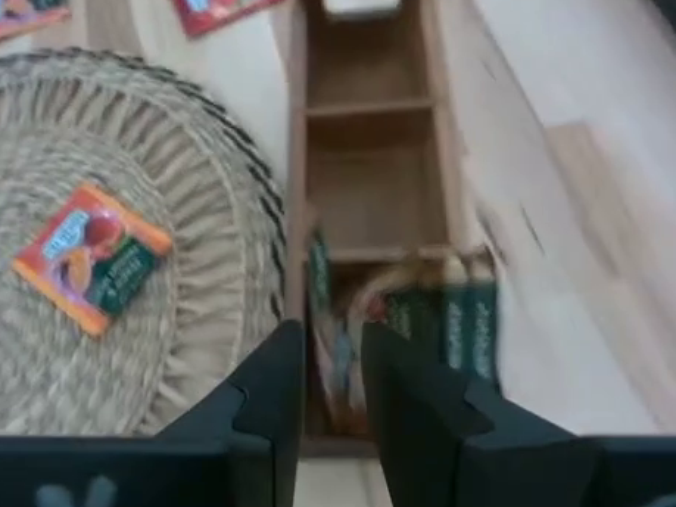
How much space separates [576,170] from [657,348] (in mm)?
96

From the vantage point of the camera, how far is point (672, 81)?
285 millimetres

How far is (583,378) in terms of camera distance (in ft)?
0.752

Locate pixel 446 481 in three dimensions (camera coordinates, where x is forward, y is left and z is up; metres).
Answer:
(0.065, -0.014, -0.030)

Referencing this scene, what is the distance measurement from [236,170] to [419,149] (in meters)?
0.102

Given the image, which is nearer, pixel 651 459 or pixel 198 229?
pixel 651 459

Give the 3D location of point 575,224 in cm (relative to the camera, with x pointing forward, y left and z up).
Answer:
(25.6, -11.9, 1.5)

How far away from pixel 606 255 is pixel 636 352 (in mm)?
48

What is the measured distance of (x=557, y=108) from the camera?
282 mm

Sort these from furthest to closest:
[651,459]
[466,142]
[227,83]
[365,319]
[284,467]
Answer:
1. [227,83]
2. [466,142]
3. [365,319]
4. [284,467]
5. [651,459]

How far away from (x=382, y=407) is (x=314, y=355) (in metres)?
0.099

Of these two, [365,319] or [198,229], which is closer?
[365,319]

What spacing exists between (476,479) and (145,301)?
0.730ft

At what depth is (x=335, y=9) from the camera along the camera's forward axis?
0.903 feet

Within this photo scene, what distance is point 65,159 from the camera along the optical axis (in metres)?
0.283

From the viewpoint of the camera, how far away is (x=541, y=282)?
0.807ft

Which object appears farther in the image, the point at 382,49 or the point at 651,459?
the point at 382,49

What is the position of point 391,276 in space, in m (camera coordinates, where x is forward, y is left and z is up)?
(0.193, -0.020, -0.009)

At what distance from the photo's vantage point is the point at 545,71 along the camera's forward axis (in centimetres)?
29.2

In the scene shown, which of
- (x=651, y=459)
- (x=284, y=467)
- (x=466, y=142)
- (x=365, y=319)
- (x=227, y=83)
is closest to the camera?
(x=651, y=459)

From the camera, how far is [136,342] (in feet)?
0.779

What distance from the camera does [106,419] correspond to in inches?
8.81

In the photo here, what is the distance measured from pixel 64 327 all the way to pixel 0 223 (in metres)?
0.085
